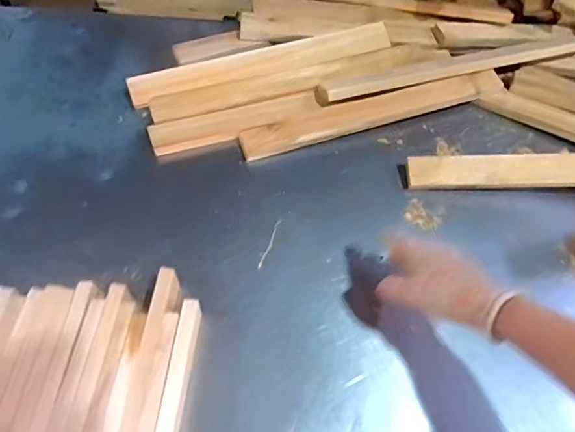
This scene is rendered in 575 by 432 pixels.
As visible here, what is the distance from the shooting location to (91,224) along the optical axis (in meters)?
0.641

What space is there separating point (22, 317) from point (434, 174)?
618 millimetres

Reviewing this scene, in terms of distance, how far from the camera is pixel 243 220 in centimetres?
65.5

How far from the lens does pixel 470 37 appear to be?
884 millimetres

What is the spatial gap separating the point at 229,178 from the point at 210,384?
12.27 inches

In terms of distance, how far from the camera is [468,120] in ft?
2.616

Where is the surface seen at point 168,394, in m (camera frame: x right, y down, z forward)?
(-0.133, 0.200, 0.481)

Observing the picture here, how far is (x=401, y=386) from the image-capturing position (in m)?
0.555

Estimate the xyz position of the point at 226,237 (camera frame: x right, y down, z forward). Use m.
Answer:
(-0.091, 0.032, 0.639)

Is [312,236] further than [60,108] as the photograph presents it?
No

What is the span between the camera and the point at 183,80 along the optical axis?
0.751m

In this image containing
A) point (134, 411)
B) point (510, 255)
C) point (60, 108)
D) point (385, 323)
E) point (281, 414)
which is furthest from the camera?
point (60, 108)

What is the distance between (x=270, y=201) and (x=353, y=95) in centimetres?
23.6

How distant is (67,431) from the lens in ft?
1.480

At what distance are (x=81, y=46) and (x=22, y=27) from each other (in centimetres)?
14.1

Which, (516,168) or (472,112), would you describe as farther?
(472,112)

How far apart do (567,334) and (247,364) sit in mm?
353

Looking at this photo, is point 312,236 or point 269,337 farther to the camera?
point 312,236

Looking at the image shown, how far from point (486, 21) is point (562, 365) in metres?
0.749

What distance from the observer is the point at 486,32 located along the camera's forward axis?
884mm

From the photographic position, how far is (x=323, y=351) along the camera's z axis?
0.568 m

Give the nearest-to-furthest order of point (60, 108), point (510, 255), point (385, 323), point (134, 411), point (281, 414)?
1. point (134, 411)
2. point (281, 414)
3. point (385, 323)
4. point (510, 255)
5. point (60, 108)

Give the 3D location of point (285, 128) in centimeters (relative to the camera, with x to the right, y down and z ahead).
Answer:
(-0.3, -15.0, 73.5)
